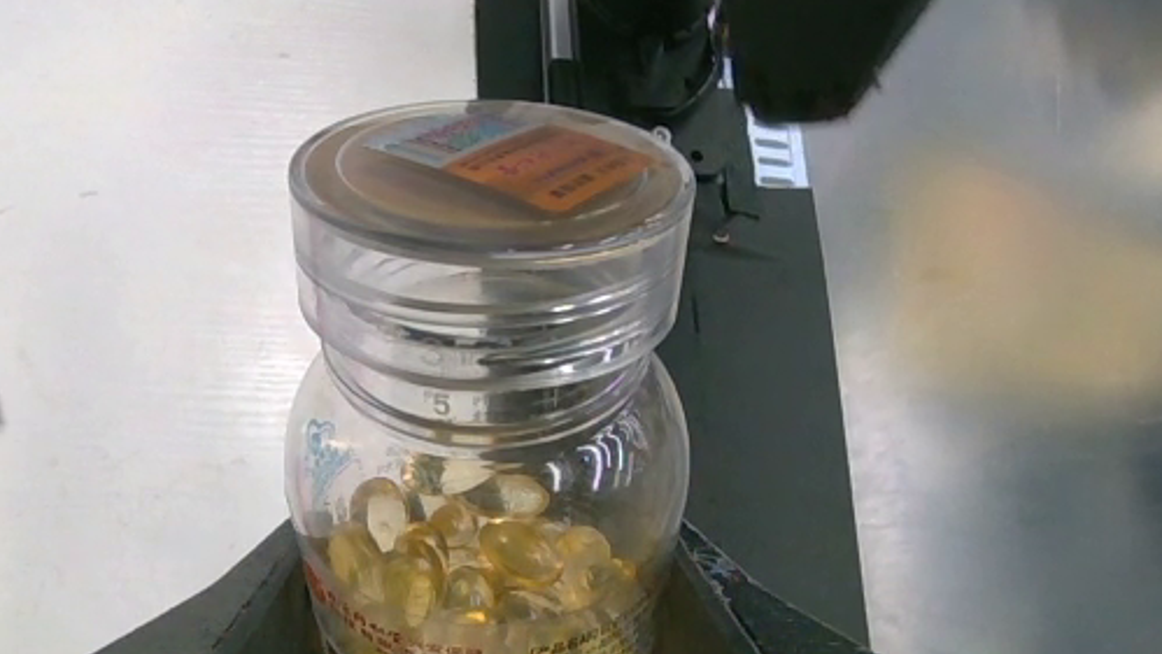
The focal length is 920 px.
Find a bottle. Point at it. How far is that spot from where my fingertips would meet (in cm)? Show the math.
Where the fingertips would meet: pixel (493, 533), depth ≈ 14.9 cm
Bottle: pixel (490, 450), depth ≈ 9.5 cm
Ahead = object depth − fingertip depth = 9.5 − 14.9 = -5.4 cm
Right of the fingertips ≈ 0.0 cm
Down from the fingertips ≈ -1.5 cm
Distance = √(ahead² + right² + down²) = √((-5.4)² + 0.0² + (-1.5)²) = 5.6 cm
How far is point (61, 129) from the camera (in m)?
0.39
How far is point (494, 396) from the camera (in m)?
0.09
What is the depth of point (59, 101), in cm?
38.9
